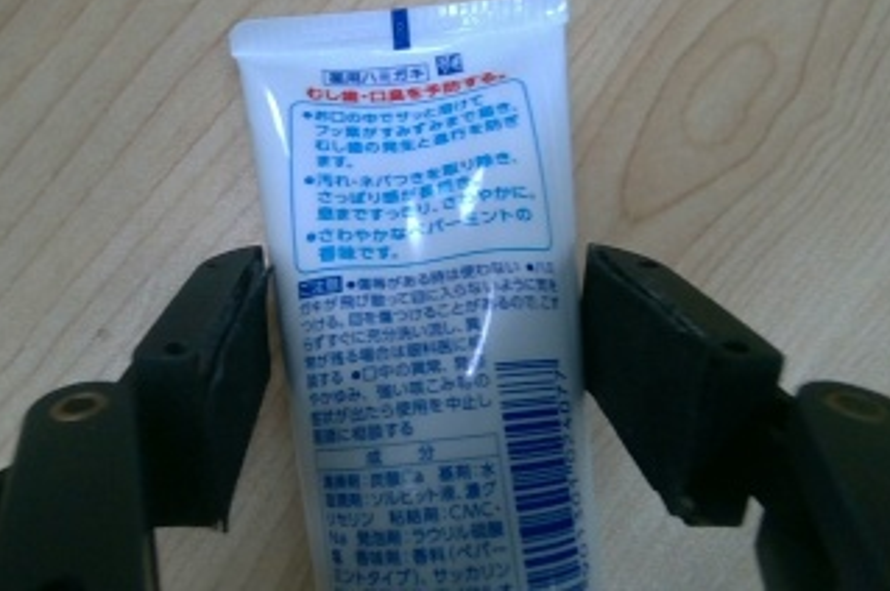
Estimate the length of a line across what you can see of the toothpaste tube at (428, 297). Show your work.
True span: about 4.4 cm
Endpoints: (281, 304), (577, 290)
Apparent span = sqrt((577 - 281)^2 + (304 - 290)^2) = 296 px
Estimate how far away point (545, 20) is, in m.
0.111
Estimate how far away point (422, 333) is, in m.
0.089
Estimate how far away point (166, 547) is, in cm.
10.9
